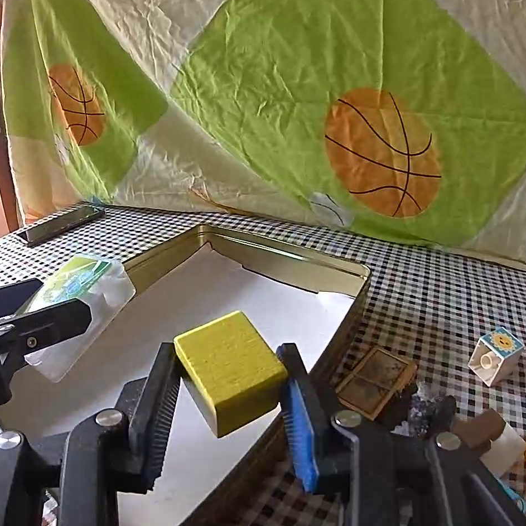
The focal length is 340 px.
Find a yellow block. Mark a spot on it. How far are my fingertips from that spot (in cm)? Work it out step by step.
Where the fingertips would meet: pixel (228, 358), depth ≈ 12.9 cm
Yellow block: pixel (235, 377), depth ≈ 9.5 cm
Ahead = object depth - fingertip depth = 9.5 - 12.9 = -3.4 cm
Right of the fingertips ≈ 0.2 cm
Down from the fingertips ≈ -0.4 cm
Straight-line distance = sqrt(ahead^2 + right^2 + down^2) = sqrt((-3.4)^2 + 0.2^2 + (-0.4)^2) = 3.4 cm
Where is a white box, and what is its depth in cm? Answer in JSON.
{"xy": [498, 349], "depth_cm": 20.2}
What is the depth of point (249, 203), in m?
0.524
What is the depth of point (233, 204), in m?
0.536
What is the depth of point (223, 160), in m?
0.498
